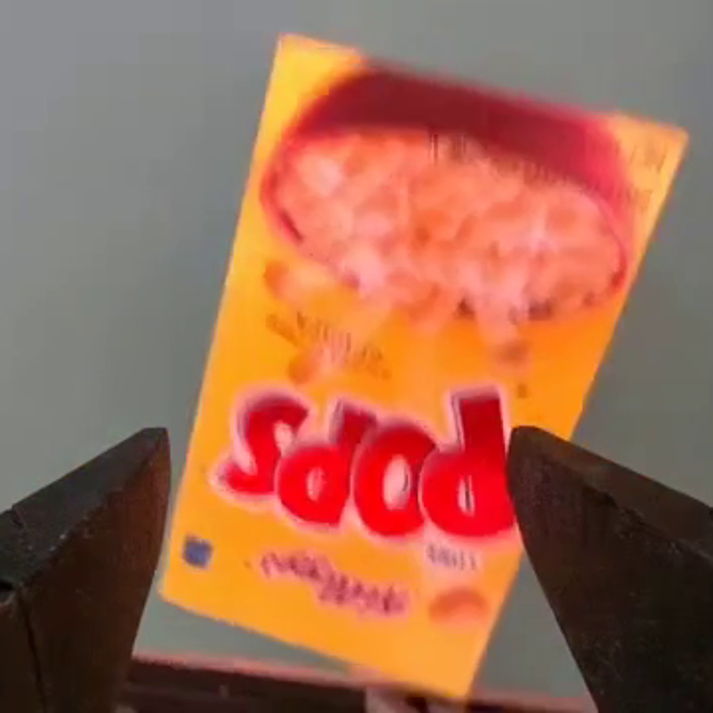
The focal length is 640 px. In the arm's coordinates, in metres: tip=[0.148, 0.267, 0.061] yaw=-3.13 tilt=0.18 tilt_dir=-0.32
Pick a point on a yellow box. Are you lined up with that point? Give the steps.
Yellow box: at (426, 357)
Where the gripper would land: (365, 417)
Gap right in the image ≈ 0.011 m
Gap up in the image ≈ 0.013 m
Image right, in the arm's axes = (cos(yaw), sin(yaw)) = (cos(-3.13), sin(-3.13)) = (-1.000, -0.012)
Image up, in the arm's axes = (-sin(yaw), cos(yaw)) = (0.012, -1.000)
Move = gap right × image right + gap up × image up = 0.011 × (-1.000, -0.012) + 0.013 × (0.012, -1.000) = (-0.011, -0.013) m
Goal = tip + move = (0.148, 0.267) + (-0.011, -0.013) = (0.137, 0.254) m
Length of the move = √((-0.011)² + (-0.013)²) = 0.017 m
Lined up (within 0.02 m)? 0.017 < 0.02, so yes
